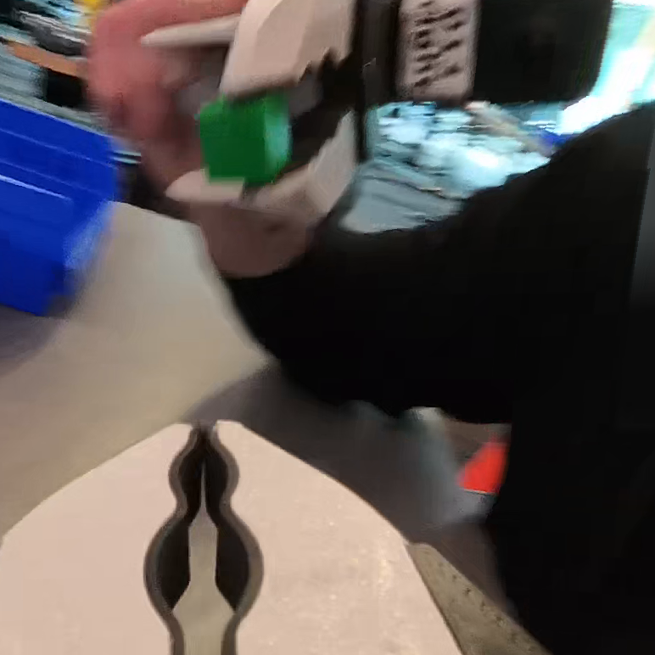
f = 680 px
As far as I can tell, the green cube near 243,143 is 0.207 m from the camera.
From the grey table near 63,377 to the green cube near 243,143 it is 0.325 m.
Of the grey table near 63,377 and the surface at 478,467, the one farther from the camera is the surface at 478,467.
Seen from the camera, the surface at 251,367 lies at a depth of 0.600 m.
In this image, the depth of the surface at 64,422 is roughly 0.428 m.
